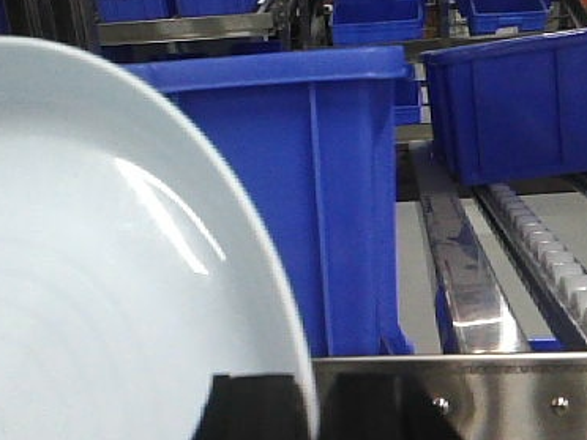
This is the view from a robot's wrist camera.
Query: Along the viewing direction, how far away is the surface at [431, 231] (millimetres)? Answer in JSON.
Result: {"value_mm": 629}
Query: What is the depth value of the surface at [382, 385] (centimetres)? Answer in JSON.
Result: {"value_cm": 10.9}
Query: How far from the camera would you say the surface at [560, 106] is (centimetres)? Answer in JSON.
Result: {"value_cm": 93.8}
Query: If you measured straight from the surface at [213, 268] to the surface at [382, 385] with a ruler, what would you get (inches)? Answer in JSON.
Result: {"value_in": 2.5}
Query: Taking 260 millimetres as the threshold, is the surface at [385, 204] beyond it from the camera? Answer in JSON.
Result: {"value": true}
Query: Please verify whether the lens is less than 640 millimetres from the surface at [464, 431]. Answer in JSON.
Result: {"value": true}
